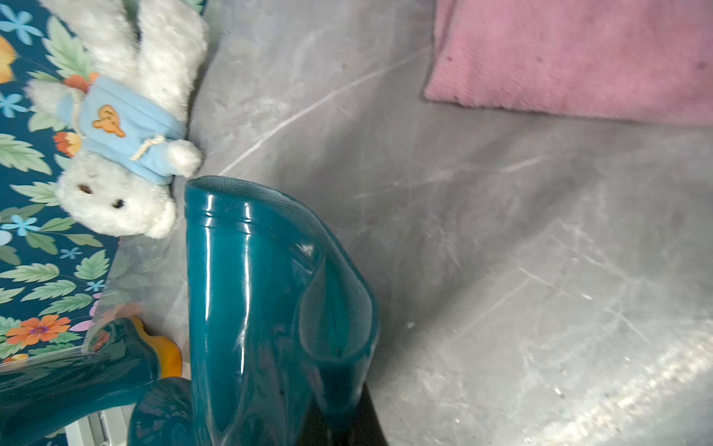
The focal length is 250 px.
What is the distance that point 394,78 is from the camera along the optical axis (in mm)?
196

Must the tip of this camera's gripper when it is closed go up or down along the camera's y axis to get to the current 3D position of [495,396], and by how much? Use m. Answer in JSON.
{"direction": "down", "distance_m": 0.049}

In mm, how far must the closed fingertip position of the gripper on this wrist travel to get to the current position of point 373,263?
108

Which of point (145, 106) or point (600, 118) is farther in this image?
point (145, 106)

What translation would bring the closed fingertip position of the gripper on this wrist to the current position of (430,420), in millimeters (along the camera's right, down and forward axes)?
(58, 76, 75)

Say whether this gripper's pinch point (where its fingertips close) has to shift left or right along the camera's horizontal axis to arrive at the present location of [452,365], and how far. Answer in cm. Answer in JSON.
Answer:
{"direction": "right", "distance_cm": 7.1}

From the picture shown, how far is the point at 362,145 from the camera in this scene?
8.23 inches

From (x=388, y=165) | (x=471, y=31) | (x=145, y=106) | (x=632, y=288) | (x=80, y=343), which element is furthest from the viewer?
(x=80, y=343)

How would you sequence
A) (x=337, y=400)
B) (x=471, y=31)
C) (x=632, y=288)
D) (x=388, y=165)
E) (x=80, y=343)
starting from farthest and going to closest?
(x=80, y=343) → (x=388, y=165) → (x=471, y=31) → (x=632, y=288) → (x=337, y=400)

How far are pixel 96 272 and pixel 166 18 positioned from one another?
495mm

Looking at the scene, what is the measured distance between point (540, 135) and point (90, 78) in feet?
1.60

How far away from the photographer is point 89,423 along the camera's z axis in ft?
1.34

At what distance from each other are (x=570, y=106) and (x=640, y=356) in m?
0.12

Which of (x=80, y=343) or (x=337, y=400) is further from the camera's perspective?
(x=80, y=343)

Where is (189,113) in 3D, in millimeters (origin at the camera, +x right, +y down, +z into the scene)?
(-226, -150, 362)

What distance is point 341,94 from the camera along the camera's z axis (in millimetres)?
223

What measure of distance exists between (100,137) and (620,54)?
48.0 cm

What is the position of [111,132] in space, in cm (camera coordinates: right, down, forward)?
(-29.6, -10.9, 31.5)

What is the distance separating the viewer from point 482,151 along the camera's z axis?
161mm

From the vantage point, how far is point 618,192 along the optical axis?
127 millimetres

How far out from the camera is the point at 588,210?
0.437ft

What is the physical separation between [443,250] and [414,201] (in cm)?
3.9

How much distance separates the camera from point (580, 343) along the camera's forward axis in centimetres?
13.2

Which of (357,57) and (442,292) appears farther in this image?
(357,57)

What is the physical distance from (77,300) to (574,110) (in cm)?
81.1

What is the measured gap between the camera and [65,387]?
0.27 meters

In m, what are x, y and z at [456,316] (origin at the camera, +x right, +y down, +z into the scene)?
(0.074, 0.058, 0.165)
